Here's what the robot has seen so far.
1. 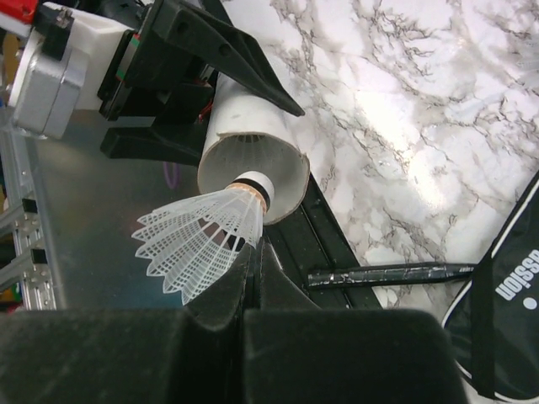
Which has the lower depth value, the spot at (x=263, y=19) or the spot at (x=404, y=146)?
The spot at (x=404, y=146)
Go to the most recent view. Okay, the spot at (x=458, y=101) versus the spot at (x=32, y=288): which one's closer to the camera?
The spot at (x=458, y=101)
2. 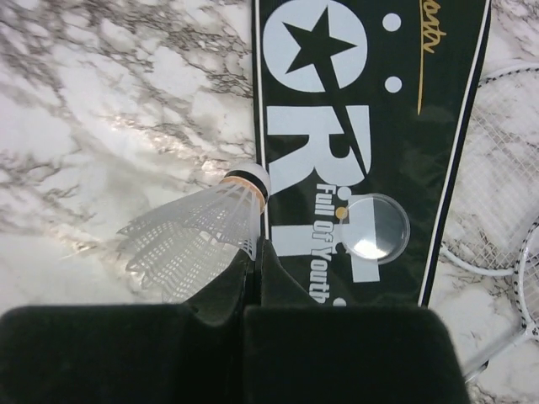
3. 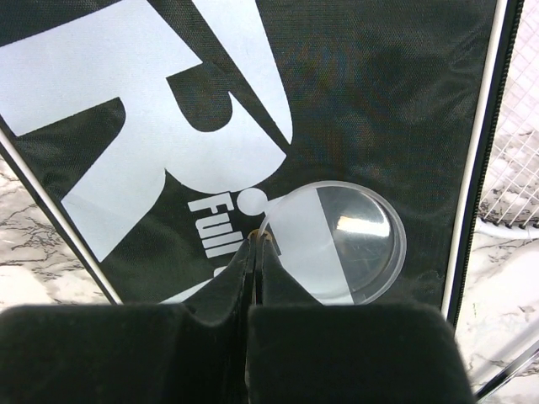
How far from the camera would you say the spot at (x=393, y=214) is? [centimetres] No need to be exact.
15 centimeters
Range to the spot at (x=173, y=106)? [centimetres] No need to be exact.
13 centimeters
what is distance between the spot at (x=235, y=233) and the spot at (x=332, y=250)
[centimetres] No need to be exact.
5 centimeters
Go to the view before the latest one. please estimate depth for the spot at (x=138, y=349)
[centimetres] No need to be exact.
3 centimeters
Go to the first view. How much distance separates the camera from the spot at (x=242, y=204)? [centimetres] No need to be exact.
17 centimeters
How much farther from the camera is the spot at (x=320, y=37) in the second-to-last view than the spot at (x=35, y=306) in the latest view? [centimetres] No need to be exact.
29 centimeters
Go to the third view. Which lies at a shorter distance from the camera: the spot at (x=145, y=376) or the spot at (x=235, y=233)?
The spot at (x=145, y=376)
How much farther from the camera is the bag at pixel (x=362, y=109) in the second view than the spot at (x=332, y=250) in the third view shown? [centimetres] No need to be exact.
17 centimeters
